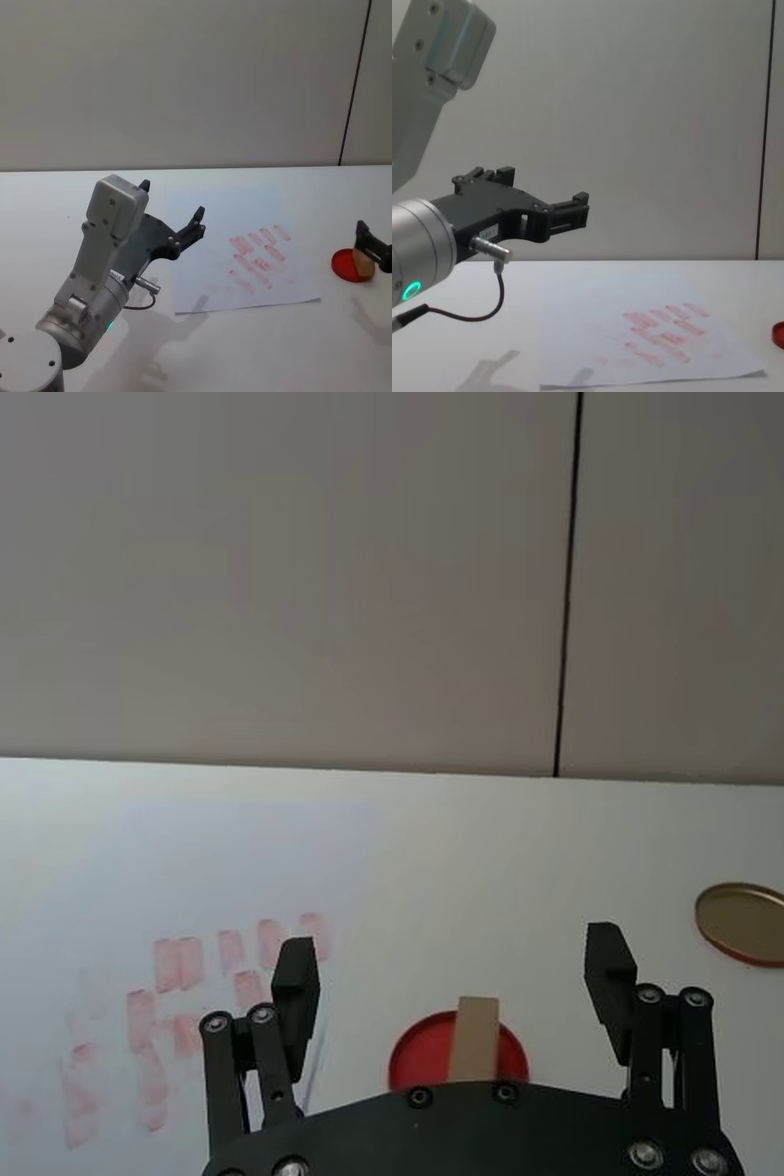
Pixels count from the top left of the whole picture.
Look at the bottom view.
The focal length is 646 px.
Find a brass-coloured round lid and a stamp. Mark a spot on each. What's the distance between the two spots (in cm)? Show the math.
Brass-coloured round lid: at (755, 922), depth ≈ 39.1 cm
Stamp: at (477, 1034), depth ≈ 28.3 cm
Difference across the image ≈ 17.9 cm
Depth difference = 39.1 - 28.3 = 10.8 cm
Straight-line distance = sqrt(difference across the image^2 + depth difference^2) = sqrt(17.9^2 + 10.8^2) = 20.9 cm
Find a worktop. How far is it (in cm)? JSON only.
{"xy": [649, 851], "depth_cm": 45.3}
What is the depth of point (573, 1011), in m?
0.343
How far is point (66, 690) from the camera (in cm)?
55.1
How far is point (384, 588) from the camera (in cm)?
47.0
